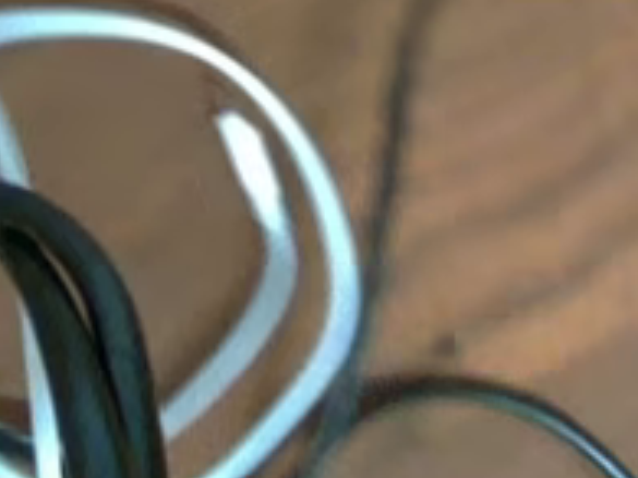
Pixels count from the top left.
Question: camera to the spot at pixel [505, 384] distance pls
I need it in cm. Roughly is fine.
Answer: 28

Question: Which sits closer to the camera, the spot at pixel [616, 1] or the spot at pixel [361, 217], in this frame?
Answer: spot at pixel [361, 217]

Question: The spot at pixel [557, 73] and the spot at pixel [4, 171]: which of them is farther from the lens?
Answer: spot at pixel [557, 73]

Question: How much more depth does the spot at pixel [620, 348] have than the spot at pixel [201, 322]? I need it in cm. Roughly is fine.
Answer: 6

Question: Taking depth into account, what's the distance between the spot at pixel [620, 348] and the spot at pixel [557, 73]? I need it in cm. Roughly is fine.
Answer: 7

